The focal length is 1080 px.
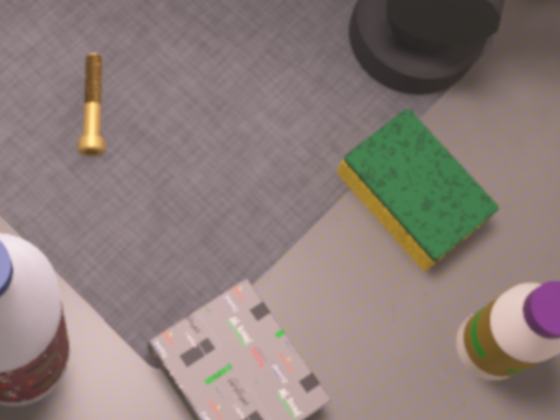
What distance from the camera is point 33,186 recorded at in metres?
0.70

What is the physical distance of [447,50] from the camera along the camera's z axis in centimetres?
73.7

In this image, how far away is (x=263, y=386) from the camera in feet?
2.15

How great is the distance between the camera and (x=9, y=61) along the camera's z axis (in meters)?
0.73

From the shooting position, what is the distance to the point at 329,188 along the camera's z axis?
73.3 centimetres

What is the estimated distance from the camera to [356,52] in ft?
2.47

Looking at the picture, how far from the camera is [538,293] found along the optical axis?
61.3 centimetres

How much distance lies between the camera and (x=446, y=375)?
0.71 m
